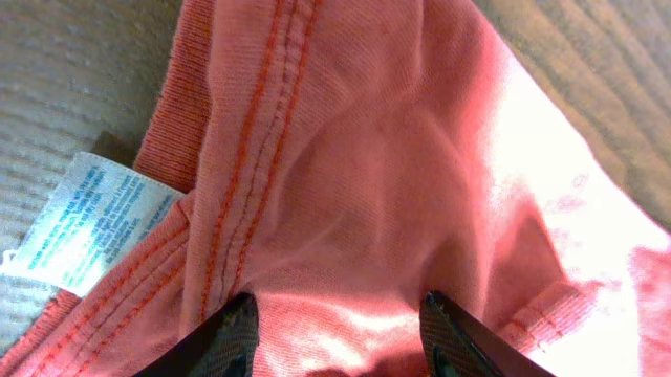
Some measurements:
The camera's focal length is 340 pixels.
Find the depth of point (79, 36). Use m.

Roughly 0.069 meters.

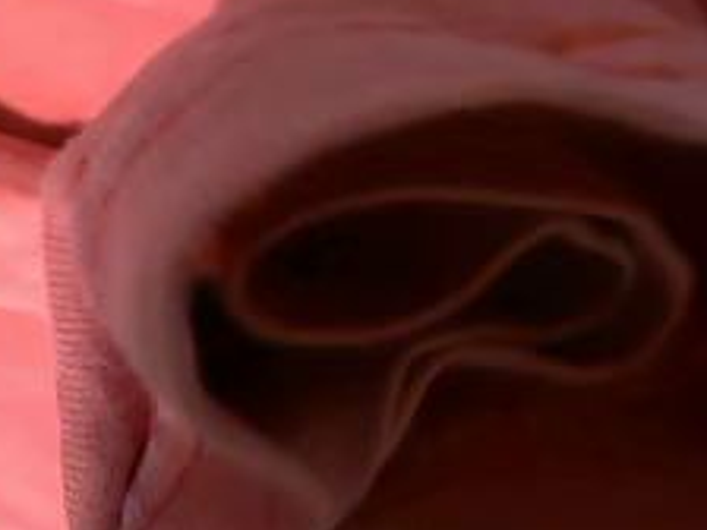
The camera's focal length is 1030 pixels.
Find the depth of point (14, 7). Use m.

Roughly 0.119 meters.

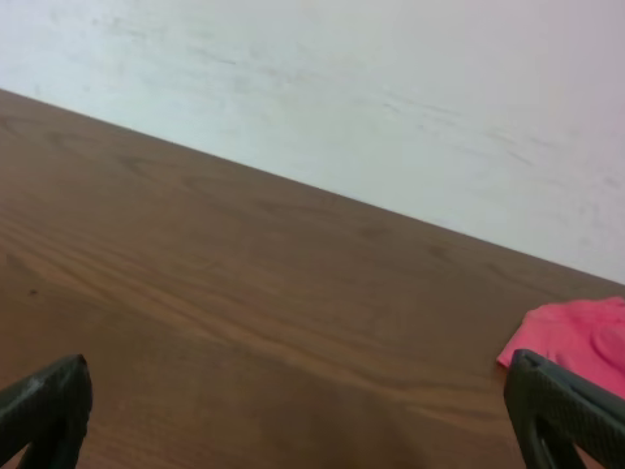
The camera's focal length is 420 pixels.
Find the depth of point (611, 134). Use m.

Roughly 0.501 meters.

